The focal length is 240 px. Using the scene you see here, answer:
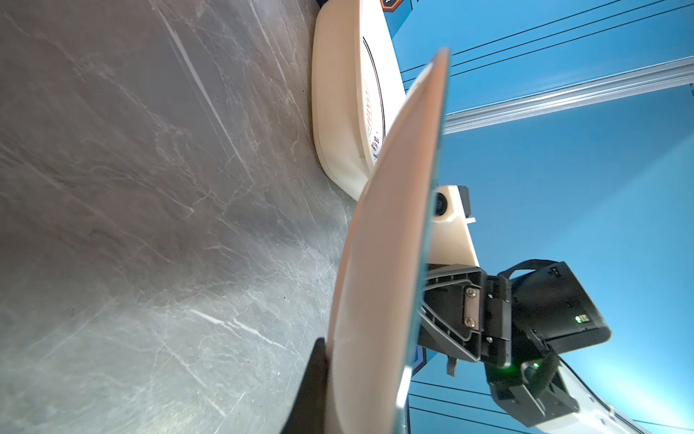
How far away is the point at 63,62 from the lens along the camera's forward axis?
4.83 inches

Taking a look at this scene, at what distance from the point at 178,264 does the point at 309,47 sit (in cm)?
33.8

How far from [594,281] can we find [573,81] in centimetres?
48.9

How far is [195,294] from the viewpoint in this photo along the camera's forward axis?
17.5cm

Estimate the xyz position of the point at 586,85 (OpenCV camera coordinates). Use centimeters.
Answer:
(65.0, -31.3, 63.6)

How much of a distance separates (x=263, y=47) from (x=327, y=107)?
95 mm

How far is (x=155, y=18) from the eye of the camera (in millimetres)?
165

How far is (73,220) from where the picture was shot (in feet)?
0.399

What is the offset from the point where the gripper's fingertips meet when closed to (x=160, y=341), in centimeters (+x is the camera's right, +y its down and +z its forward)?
(-11.1, 2.5, 5.9)

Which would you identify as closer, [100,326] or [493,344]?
[100,326]

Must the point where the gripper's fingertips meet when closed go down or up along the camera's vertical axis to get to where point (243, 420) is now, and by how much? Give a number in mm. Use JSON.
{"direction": "down", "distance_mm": 112}

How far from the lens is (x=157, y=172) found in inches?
6.27

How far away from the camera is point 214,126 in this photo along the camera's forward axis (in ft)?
0.663

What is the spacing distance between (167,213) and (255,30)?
204 mm

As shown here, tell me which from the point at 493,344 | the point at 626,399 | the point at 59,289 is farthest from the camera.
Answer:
the point at 626,399

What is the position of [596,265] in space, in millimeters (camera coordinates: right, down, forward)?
(666, 127, 624)

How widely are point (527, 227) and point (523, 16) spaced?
0.491 metres

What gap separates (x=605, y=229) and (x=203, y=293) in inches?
35.63

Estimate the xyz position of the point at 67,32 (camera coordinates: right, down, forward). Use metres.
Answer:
(-0.140, -0.087, 0.125)

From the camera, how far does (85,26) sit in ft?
0.433

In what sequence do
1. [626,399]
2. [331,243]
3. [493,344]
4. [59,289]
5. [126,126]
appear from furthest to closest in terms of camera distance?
[626,399] → [331,243] → [493,344] → [126,126] → [59,289]

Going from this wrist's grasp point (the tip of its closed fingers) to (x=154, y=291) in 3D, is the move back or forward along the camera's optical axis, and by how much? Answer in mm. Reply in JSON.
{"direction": "forward", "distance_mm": 58}

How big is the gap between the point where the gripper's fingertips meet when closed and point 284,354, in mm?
196

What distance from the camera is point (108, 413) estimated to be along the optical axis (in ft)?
0.419

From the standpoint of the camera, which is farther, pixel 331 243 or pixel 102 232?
pixel 331 243

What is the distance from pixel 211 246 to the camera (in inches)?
7.51

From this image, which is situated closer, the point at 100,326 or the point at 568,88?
the point at 100,326
